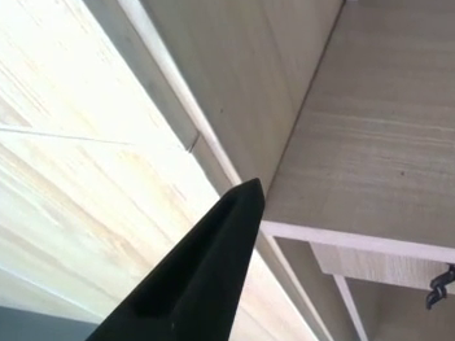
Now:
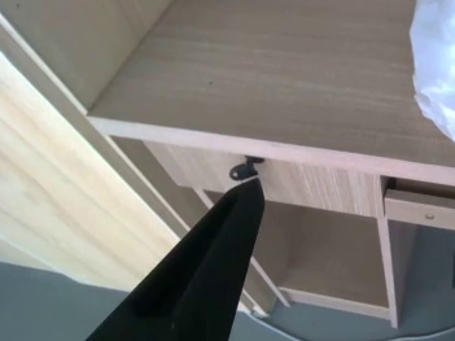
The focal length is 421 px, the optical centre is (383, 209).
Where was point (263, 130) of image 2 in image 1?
out of view
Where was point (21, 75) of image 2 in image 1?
[212, 190]
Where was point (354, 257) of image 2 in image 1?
[448, 308]
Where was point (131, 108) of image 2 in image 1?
[313, 208]
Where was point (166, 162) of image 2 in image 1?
[325, 256]
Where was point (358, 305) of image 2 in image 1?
out of view
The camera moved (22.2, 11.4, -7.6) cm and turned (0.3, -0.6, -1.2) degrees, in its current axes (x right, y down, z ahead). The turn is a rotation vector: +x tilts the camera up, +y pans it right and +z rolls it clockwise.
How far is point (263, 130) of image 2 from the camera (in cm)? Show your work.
Match in image 1: out of view, so can't triangulate
Estimated depth: about 44.0 cm
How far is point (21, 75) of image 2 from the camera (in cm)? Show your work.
Match in image 1: (212, 190)
Lens distortion: too large to triangulate
Estimated depth: about 39.9 cm
